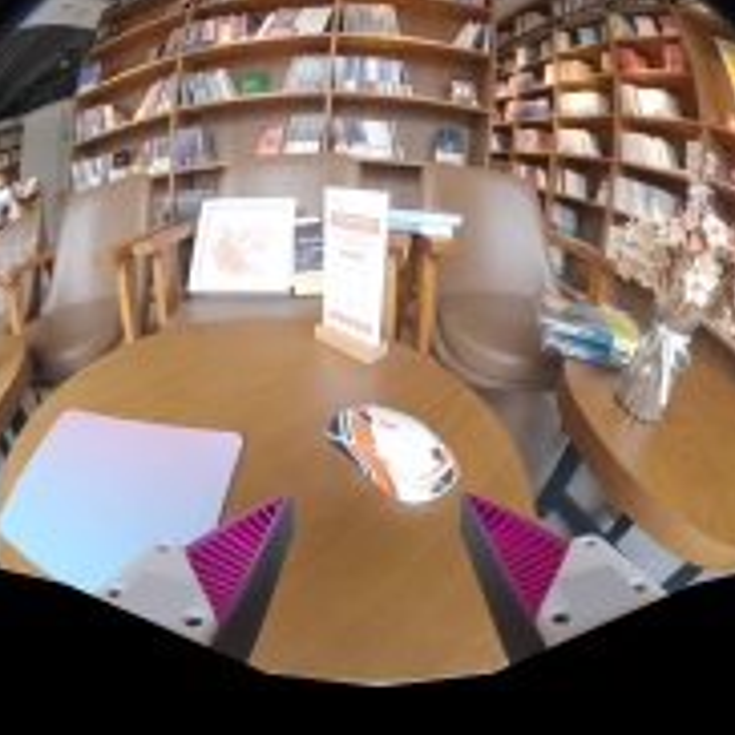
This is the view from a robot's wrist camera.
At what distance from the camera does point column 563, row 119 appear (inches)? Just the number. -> 75.4
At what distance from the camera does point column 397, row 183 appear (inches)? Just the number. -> 74.5
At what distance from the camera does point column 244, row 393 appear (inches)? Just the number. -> 15.1
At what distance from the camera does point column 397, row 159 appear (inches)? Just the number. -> 63.2
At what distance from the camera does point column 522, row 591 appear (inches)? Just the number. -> 3.0
